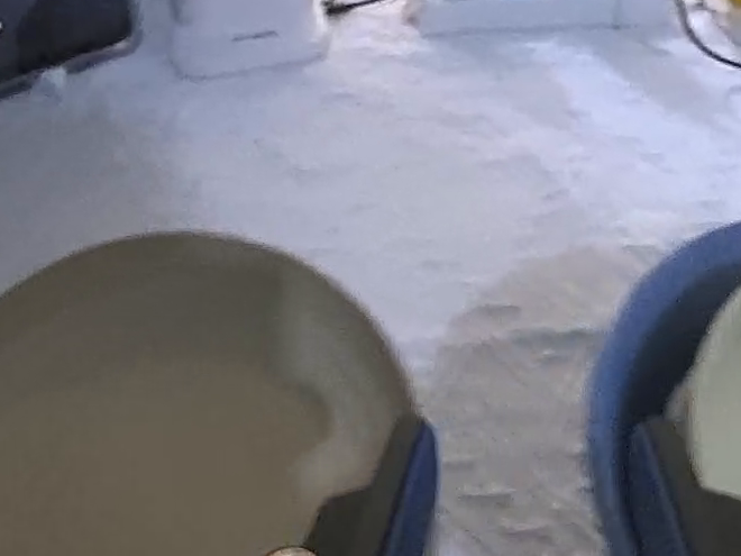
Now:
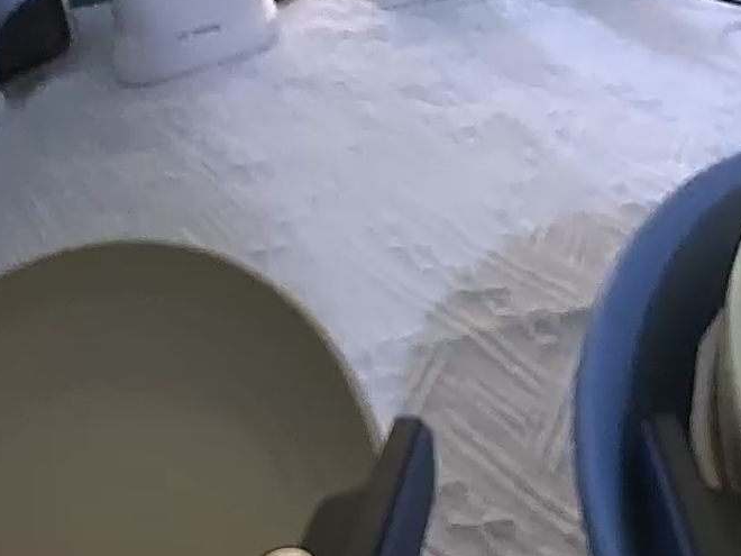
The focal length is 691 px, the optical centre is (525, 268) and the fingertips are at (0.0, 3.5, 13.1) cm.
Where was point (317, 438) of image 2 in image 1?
[362, 418]
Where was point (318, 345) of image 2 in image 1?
[366, 338]
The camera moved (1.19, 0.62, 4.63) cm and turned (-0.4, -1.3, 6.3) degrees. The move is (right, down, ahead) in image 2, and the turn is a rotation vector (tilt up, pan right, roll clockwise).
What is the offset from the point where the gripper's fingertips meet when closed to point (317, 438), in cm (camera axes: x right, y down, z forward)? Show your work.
Match in image 1: (362, 418)
Lens distortion: too large to triangulate
Depth by eye ≈ 15.8 cm
Right of the camera ≈ -5.0 cm
Down from the camera ≈ 4.1 cm
From the fingertips = (right, down, depth) - fingertips = (-5.0, 4.1, 15.8) - (0.0, 3.5, 13.1) = (-5.0, 0.6, 2.7) cm
Is that point where the fingertips would close? no
